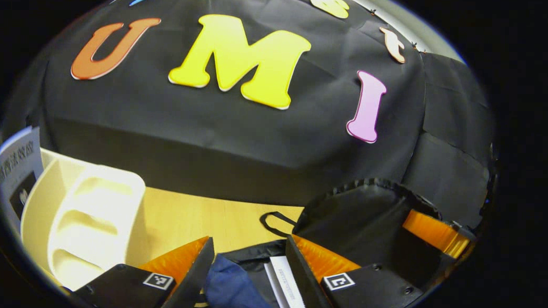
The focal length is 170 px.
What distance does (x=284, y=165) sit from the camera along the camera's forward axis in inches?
20.86

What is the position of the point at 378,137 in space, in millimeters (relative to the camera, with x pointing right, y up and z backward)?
(407, 79, -553)

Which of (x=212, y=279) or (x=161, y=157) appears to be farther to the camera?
(x=161, y=157)

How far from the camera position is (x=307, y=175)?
566 mm

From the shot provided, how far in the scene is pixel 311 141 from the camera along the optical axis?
1.739ft

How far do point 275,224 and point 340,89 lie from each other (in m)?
0.525

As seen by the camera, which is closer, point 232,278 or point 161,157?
point 232,278

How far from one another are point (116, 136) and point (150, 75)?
0.703 ft

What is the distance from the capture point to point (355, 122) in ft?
1.718

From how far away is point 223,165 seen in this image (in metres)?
0.461

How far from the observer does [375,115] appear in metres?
0.526

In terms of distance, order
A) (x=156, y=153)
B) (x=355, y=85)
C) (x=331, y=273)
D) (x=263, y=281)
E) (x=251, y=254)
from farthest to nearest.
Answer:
1. (x=355, y=85)
2. (x=156, y=153)
3. (x=251, y=254)
4. (x=263, y=281)
5. (x=331, y=273)

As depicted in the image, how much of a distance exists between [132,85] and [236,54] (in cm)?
29.7

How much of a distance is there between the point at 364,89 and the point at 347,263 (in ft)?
1.992

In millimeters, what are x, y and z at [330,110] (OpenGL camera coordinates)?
(186, 163, -504)

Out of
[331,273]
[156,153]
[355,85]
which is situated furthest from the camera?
[355,85]

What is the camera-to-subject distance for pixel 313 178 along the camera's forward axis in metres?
0.577

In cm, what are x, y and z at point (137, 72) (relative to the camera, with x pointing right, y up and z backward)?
(-34.9, 26.6, -28.0)

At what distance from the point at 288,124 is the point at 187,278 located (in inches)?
18.68

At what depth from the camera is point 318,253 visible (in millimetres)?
96

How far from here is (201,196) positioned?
0.466 metres

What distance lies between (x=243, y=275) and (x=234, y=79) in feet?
1.638

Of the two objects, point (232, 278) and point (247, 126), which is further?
point (247, 126)
